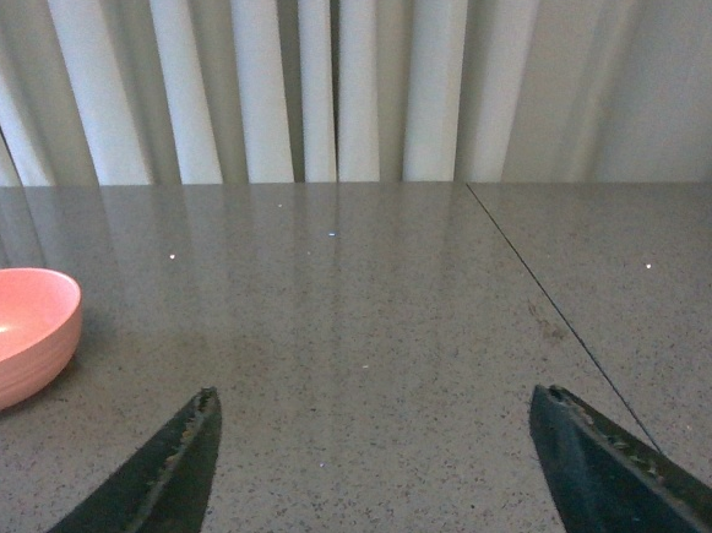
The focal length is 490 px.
The bowl at (3,326): left or right of the hand?
=> For the bowl at (3,326), it's left.
